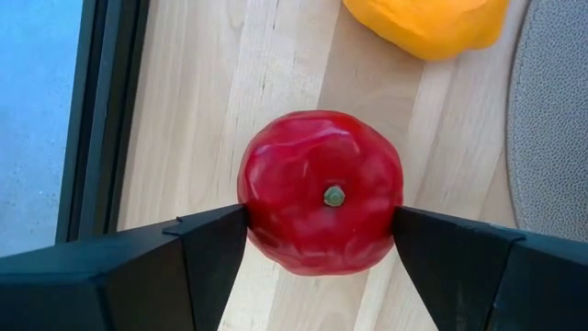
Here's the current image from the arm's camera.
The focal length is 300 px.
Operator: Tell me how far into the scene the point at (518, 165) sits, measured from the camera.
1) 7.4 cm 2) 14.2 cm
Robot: 2)
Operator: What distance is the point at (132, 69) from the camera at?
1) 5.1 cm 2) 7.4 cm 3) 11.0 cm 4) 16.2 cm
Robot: 4)
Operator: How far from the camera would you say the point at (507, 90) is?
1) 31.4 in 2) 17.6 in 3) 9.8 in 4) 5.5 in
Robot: 4)
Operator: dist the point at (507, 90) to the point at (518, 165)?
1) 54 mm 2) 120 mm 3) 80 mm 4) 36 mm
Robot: 4)
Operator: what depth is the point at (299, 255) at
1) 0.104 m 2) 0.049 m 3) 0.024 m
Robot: 1)
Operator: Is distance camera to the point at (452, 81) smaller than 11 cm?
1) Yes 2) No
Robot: 2)
